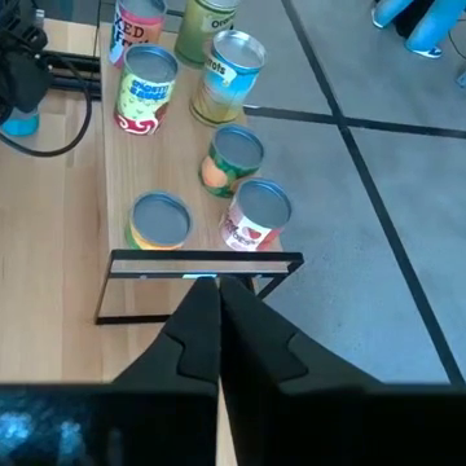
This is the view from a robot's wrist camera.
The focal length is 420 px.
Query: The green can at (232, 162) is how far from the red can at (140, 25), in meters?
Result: 0.22 m
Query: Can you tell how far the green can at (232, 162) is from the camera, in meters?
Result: 0.45 m
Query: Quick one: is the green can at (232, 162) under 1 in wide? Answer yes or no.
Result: No
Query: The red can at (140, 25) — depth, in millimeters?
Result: 521 mm
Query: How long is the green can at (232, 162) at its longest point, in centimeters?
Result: 8 cm
